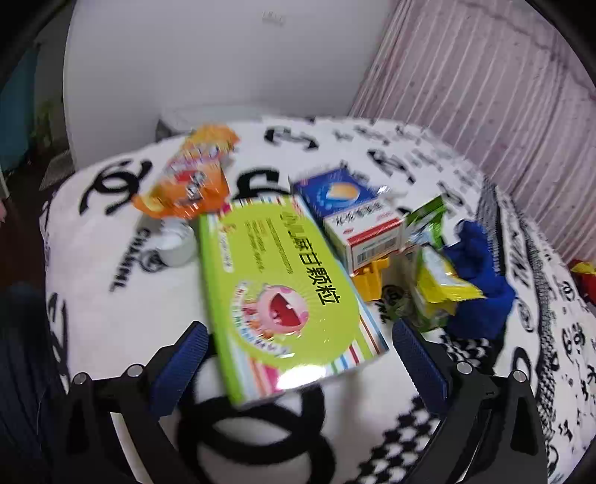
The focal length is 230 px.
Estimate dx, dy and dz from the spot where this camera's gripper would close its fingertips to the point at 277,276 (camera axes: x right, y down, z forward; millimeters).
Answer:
(-14, -26, 2)

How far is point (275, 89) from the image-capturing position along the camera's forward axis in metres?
1.310

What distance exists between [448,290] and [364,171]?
26.6cm

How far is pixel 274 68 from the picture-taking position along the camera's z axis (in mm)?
1156

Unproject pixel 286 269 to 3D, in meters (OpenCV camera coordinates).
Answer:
(-0.008, 0.006, 0.136)

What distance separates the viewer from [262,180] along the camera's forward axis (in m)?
0.246

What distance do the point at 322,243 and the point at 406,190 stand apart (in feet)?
0.905

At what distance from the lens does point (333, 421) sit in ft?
0.362

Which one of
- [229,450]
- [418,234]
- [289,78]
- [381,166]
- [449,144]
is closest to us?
[229,450]

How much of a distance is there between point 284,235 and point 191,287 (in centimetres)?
7.4

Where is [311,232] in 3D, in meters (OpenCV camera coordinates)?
(0.008, -0.018, 0.160)

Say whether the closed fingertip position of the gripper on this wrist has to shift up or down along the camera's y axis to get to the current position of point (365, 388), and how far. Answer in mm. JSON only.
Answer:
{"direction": "down", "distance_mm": 48}

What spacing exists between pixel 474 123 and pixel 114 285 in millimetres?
2307

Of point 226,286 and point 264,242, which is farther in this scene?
point 264,242

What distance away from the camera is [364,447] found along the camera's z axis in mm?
101

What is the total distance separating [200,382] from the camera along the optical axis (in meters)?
0.108

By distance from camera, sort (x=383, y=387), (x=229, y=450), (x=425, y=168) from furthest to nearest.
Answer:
(x=425, y=168) > (x=383, y=387) > (x=229, y=450)

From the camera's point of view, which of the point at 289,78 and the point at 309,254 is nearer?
the point at 309,254

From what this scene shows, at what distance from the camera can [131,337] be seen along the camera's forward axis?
0.112 metres

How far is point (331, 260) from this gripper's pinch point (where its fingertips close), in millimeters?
44

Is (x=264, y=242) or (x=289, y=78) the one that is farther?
(x=289, y=78)

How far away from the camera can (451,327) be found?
0.570ft

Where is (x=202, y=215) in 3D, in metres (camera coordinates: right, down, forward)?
(-0.073, -0.032, 0.158)

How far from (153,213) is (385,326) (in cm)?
19.8

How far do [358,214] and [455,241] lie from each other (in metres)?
0.235

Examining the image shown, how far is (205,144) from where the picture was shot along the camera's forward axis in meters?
0.194

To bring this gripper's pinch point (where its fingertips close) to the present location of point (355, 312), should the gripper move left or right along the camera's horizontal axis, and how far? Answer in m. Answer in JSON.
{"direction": "right", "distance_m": 0.030}
